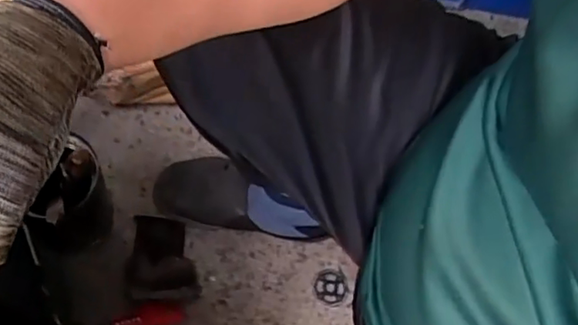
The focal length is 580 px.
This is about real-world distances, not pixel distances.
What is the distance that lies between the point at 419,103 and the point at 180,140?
0.504 meters

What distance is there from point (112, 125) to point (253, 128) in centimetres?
49.0

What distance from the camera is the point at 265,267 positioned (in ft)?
2.767

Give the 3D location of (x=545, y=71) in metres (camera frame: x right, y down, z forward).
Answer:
(0.116, -0.043, 0.291)

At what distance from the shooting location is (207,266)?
83.1 cm

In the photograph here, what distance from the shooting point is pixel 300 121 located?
1.552 feet

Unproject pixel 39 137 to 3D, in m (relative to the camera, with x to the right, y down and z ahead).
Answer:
(-0.112, -0.011, 0.244)

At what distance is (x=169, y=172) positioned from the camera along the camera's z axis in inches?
32.70

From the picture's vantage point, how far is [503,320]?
1.075 feet

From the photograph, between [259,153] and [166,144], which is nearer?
[259,153]

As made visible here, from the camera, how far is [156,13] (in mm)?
304

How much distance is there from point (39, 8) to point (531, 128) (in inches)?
9.68

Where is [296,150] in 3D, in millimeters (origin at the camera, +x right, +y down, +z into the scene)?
(3, -10, 491)

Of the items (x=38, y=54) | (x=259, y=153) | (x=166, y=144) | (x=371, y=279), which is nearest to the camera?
(x=38, y=54)

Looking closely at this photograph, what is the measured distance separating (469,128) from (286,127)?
14.5 centimetres

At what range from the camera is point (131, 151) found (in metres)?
0.884

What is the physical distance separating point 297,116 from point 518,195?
184mm

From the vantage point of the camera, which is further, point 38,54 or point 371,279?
point 371,279

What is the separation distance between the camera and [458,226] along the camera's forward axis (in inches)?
14.17

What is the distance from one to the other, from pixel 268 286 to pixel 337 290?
9.9cm

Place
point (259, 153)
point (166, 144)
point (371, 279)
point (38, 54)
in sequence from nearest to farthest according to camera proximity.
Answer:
point (38, 54) → point (371, 279) → point (259, 153) → point (166, 144)

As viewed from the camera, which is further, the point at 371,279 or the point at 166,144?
the point at 166,144

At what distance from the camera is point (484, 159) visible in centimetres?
37.2
